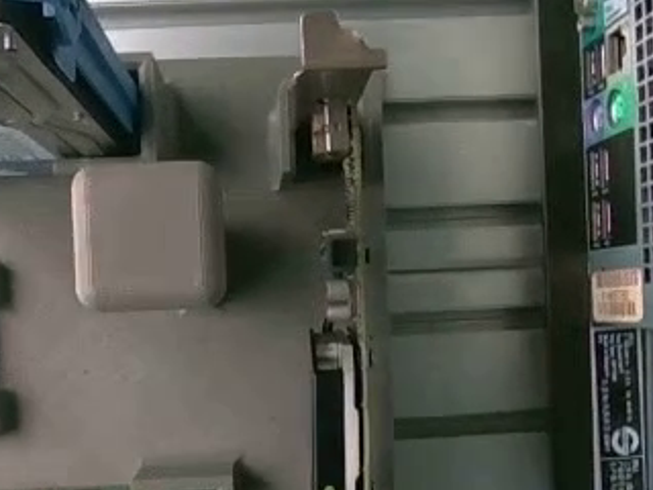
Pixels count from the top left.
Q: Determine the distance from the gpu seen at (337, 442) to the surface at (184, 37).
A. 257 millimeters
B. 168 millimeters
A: B
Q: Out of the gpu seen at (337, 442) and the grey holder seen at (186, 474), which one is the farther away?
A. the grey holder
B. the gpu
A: A
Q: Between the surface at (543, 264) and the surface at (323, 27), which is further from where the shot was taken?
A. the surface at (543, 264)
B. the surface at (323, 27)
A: A
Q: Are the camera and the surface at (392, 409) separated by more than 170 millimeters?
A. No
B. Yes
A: B
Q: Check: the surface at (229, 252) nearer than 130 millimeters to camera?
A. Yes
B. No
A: B
